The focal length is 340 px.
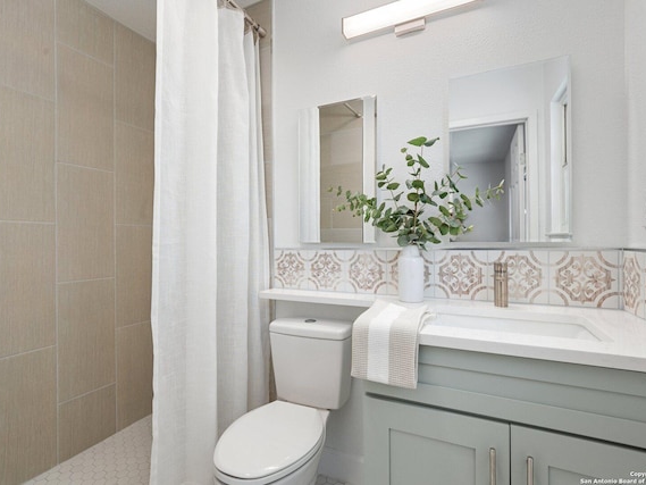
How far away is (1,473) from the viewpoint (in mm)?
1464

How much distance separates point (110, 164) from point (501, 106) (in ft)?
6.78

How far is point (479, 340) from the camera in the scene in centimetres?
92

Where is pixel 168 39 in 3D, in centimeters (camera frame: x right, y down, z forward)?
(-56, -74, 123)

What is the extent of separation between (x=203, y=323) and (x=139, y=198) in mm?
1251

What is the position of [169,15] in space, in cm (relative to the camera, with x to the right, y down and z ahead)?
(-56, -82, 123)

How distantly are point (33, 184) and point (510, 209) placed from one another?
2.16 m

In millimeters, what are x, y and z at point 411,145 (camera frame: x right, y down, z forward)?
(400, -438, 1567)

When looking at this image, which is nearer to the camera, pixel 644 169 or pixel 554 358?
pixel 554 358

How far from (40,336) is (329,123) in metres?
1.76

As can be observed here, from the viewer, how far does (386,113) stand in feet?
5.28

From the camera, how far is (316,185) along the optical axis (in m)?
1.75

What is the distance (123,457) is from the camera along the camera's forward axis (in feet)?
5.82

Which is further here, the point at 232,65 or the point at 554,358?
the point at 232,65

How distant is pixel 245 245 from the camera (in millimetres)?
1635

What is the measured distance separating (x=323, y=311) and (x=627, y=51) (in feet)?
5.07

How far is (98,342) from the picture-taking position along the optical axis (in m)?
1.91

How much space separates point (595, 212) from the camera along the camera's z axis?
1284mm

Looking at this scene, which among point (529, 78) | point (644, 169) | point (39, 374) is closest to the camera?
point (644, 169)

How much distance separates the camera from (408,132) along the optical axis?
1.56 m

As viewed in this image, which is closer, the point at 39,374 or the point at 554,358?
the point at 554,358

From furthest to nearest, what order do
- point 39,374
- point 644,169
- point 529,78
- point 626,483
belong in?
point 39,374 → point 529,78 → point 644,169 → point 626,483

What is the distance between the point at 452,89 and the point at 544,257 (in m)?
0.78
